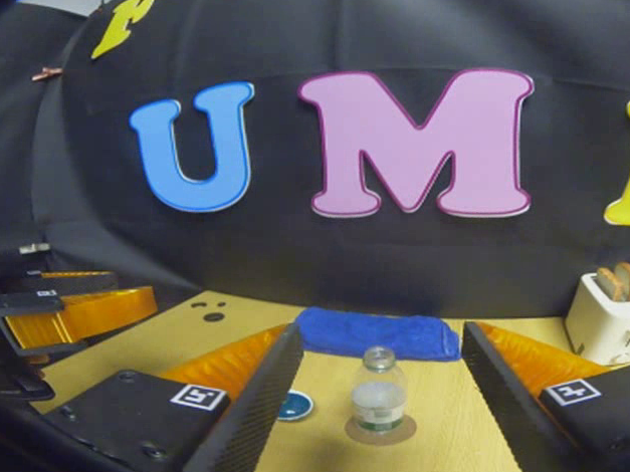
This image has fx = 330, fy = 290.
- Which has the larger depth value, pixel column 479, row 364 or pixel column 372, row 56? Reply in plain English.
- Pixel column 372, row 56, I'd say.
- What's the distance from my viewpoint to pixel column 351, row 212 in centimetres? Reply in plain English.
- Approximately 61.1 centimeters.
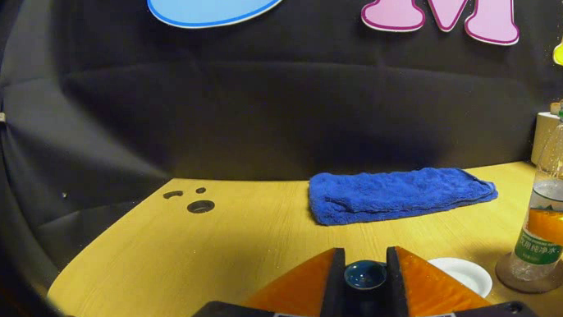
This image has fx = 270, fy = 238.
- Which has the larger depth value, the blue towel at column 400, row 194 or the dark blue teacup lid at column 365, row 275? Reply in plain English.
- The blue towel, I'd say.
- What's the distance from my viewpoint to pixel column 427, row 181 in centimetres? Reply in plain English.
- Approximately 47.1 centimeters.
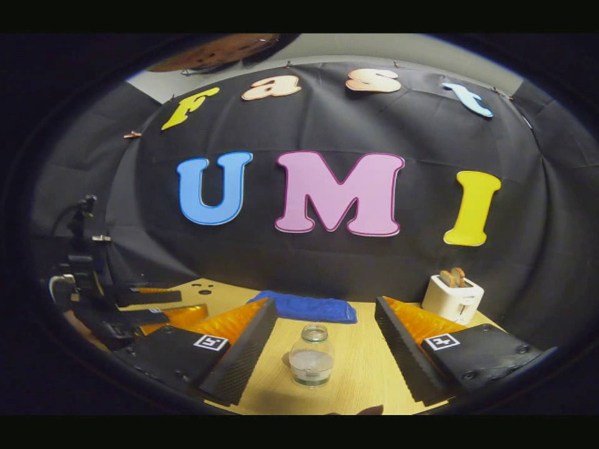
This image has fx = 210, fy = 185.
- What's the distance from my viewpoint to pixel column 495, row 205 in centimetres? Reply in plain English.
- Approximately 47.3 centimeters.
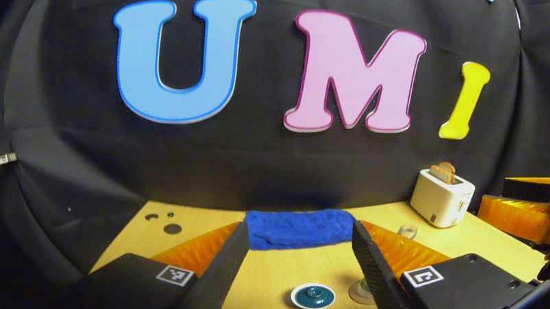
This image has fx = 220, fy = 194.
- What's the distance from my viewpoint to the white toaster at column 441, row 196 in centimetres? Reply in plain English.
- Approximately 51.1 centimeters.
